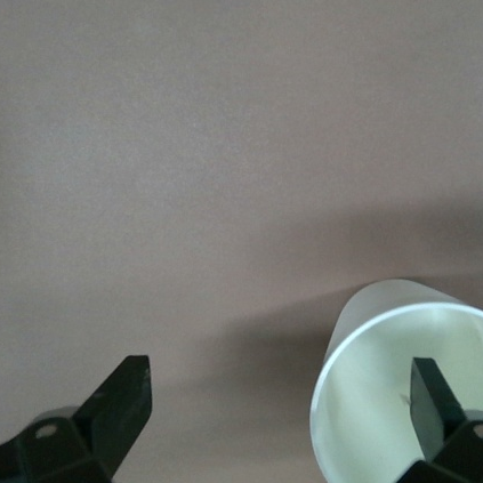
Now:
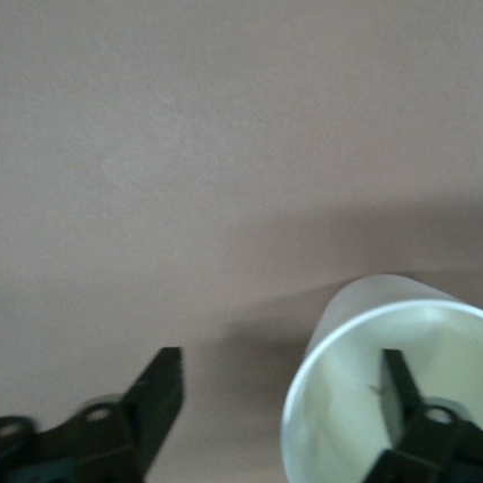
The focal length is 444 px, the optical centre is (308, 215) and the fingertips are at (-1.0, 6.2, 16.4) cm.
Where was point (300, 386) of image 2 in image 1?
[323, 387]
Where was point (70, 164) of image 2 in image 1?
[107, 184]
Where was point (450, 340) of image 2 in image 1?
[455, 340]
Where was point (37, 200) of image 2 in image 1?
[77, 216]
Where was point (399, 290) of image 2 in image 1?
[408, 294]
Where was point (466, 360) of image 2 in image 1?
[470, 357]
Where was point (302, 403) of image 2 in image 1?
[325, 403]
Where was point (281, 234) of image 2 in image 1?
[299, 243]
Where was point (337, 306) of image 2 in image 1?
[352, 310]
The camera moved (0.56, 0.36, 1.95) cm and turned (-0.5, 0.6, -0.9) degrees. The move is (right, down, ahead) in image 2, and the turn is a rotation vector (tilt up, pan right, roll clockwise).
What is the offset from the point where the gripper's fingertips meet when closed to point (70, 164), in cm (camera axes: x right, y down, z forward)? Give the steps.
Match in image 1: (107, 184)
Lens distortion: small
Without the rotation = (107, 184) rotated by (0.5, -0.6, 0.9) degrees = (102, 177)
Shift in x = 102 - 70 = 32 px
Pixels from centre = 102 - 308 = -206 px
Depth = (focal length * move right - pixels from centre * move ahead) / shift = (444 * 0.56 - (-206) * 1.95) / 32 = (248.64 - (-401.7)) / 32 = 650.34 / 32 = 20.3 cm
Right of the camera = (x - centre x) * depth / focal length = (70 - 308) * 20.3 / 444 = -10.9 cm
Down from the camera = (y - centre y) * depth / focal length = (164 - 215) * 20.3 / 444 = -2.3 cm
Offset = (right, down, depth) - fingertips = (-10.9, -2.3, 20.3) - (-1.0, 6.2, 16.4) = (-9.9, -8.5, 3.9) cm
Would closing now pinch that exact spot? no
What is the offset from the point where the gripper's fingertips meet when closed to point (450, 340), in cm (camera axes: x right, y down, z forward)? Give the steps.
Match in image 1: (455, 340)
Lens distortion: small
Without the rotation = (455, 340) rotated by (0.5, -0.6, 0.9) degrees = (448, 338)
Shift in x = 448 - 450 = -2 px, too small to triangulate
Depth ~ 19.4 cm
Right of the camera = (x - centre x) * depth / focal length = (450 - 308) * 19.4 / 444 = 6.2 cm
Down from the camera = (y - centre y) * depth / focal length = (340 - 215) * 19.4 / 444 = 5.5 cm
Offset = (right, down, depth) - fingertips = (6.2, 5.5, 19.4) - (-1.0, 6.2, 16.4) = (7.2, -0.7, 3.0) cm
Would closing now pinch that exact spot? no
